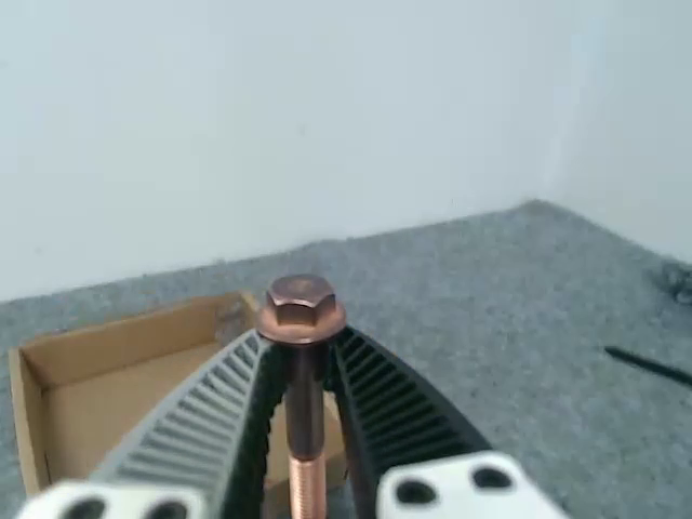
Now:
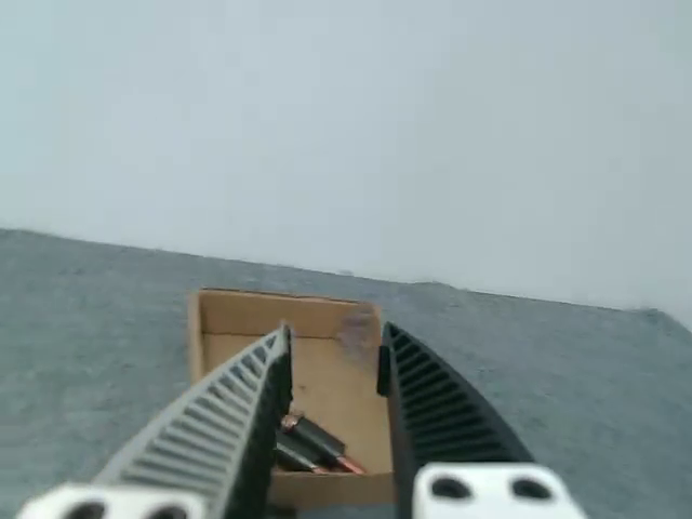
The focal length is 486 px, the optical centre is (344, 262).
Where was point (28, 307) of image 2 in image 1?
out of view
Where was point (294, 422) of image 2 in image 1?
hidden
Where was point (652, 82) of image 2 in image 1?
out of view
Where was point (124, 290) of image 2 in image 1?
out of view
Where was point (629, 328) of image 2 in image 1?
[513, 226]
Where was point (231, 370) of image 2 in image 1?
on the gripper
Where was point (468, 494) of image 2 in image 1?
on the gripper
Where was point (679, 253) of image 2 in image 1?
[539, 141]
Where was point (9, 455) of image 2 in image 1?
out of view
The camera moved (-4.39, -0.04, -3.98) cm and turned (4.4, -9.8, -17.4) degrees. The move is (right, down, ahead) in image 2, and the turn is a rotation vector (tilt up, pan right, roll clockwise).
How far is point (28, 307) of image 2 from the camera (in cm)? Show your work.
Same point in image 1: out of view, so can't triangulate
Depth by eye ≈ 34.9 cm
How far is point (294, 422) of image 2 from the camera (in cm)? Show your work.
Same point in image 1: hidden, so can't triangulate
Depth by eye ≈ 30.2 cm
